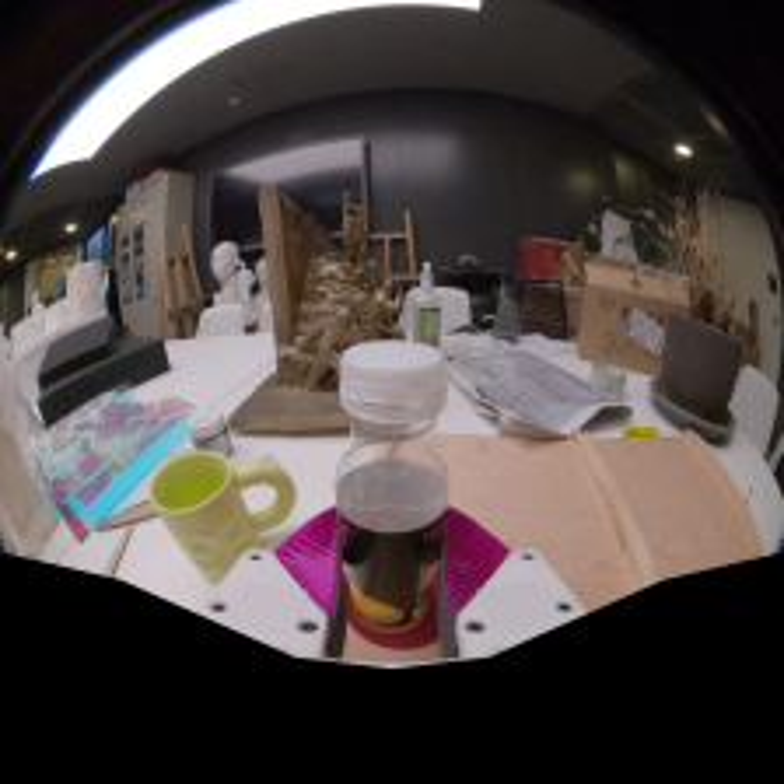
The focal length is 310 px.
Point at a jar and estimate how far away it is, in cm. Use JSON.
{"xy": [393, 491], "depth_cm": 9.7}
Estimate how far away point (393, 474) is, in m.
0.097
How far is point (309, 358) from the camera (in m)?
0.503
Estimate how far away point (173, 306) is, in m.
2.087
